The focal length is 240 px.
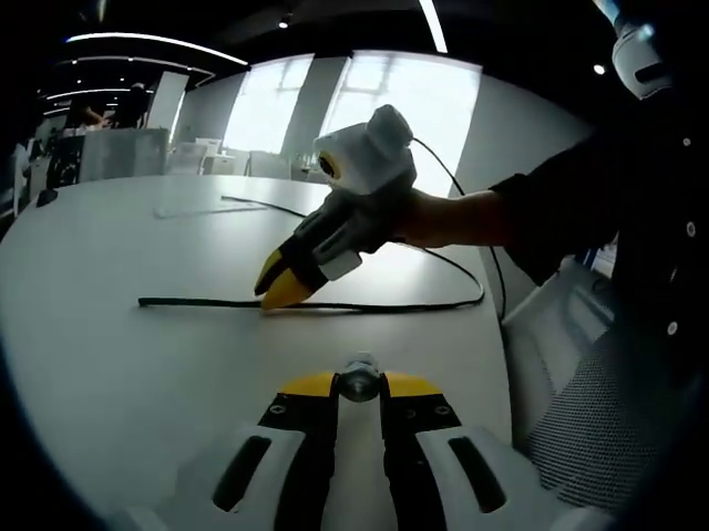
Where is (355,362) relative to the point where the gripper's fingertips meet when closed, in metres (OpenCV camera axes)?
(-0.006, -0.007, 0.005)

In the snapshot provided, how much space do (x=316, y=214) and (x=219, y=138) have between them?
5026 mm

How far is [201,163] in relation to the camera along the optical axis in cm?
221.3

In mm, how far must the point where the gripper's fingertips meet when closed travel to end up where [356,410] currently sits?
46

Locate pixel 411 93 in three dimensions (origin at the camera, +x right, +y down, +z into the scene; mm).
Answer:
(606, -2000, 2106)

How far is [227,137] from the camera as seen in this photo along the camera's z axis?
359.0 cm

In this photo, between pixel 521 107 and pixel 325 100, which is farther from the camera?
pixel 325 100

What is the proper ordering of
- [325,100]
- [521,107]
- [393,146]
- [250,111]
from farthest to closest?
[250,111] > [325,100] > [521,107] > [393,146]

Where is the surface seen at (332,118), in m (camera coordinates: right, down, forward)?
(-0.340, -1.946, 2.622)

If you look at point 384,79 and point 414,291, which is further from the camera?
point 384,79

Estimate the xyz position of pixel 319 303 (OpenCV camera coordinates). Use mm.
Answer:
(-42, 39, 244)

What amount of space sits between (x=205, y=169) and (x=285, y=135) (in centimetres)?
126.0

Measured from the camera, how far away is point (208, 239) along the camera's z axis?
0.299m

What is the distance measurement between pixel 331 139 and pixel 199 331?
18.7cm

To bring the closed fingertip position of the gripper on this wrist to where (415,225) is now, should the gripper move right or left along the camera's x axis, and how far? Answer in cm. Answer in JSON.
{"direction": "right", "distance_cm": 4.9}

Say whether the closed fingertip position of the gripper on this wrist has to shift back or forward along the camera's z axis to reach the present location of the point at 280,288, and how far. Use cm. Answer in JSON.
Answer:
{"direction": "forward", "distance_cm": 7.9}

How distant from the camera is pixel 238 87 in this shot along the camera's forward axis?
3.158 meters

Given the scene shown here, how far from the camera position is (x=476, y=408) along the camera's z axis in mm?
159

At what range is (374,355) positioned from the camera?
0.198 metres

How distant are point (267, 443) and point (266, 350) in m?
0.123

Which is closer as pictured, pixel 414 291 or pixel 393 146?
pixel 393 146

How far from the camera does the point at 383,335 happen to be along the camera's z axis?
229 mm

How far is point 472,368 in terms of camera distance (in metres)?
0.212

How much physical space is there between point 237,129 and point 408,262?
4585 mm

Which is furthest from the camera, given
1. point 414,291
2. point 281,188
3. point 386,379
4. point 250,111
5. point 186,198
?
point 250,111

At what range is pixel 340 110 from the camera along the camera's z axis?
254.3 centimetres

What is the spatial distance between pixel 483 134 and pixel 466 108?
1.168 ft
